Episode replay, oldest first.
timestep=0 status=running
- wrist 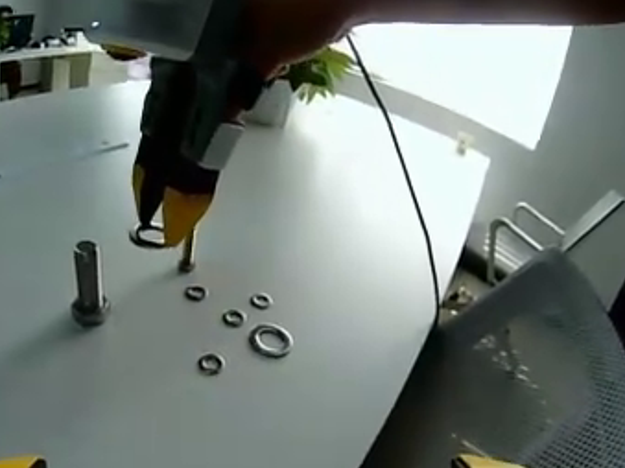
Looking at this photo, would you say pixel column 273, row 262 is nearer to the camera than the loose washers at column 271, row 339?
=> No.
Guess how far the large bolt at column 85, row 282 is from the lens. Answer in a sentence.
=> The estimated depth of the large bolt at column 85, row 282 from the camera is 24.8 cm.
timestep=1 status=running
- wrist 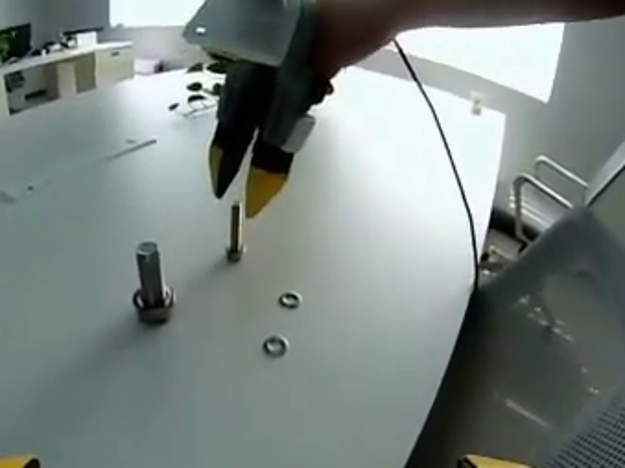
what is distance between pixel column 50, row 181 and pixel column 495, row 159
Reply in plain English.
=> Straight-line distance, pixel column 50, row 181 to pixel column 495, row 159: 96.2 cm.
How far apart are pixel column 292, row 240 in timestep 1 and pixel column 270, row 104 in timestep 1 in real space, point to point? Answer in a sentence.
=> Between pixel column 292, row 240 in timestep 1 and pixel column 270, row 104 in timestep 1, the distance is 18.0 cm.
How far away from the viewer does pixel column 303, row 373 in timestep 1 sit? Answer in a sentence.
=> The estimated depth of pixel column 303, row 373 in timestep 1 from the camera is 27.7 cm.
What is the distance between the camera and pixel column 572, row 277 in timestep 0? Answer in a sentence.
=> Pixel column 572, row 277 in timestep 0 is at a depth of 29.2 cm.
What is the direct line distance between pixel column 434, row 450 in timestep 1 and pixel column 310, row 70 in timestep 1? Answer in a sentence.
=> The vector from pixel column 434, row 450 in timestep 1 to pixel column 310, row 70 in timestep 1 has a length of 28.3 cm.
